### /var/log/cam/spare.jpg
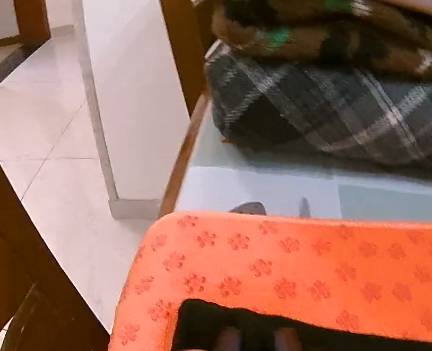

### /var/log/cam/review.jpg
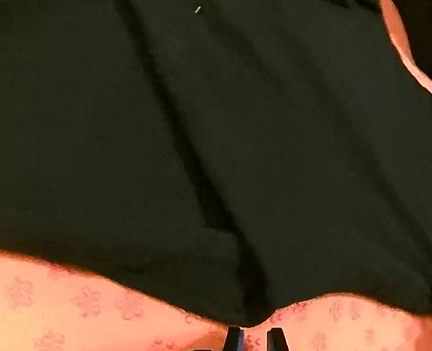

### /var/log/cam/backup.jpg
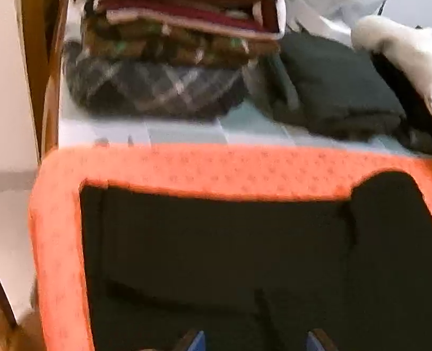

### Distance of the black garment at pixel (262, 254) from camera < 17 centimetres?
no

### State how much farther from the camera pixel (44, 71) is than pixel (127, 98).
15.6 centimetres

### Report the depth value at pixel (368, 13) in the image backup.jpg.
81.4 centimetres

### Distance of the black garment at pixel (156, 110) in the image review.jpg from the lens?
19.2 centimetres

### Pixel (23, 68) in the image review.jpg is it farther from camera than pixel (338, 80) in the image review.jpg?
no

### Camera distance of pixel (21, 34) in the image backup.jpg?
53.0 centimetres

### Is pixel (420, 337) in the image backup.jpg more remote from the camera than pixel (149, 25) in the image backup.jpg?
no

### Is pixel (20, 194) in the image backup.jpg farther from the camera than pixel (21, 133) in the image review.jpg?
yes

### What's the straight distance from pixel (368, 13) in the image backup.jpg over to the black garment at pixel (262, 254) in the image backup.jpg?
72.0 centimetres

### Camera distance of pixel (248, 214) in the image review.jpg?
19.4 centimetres

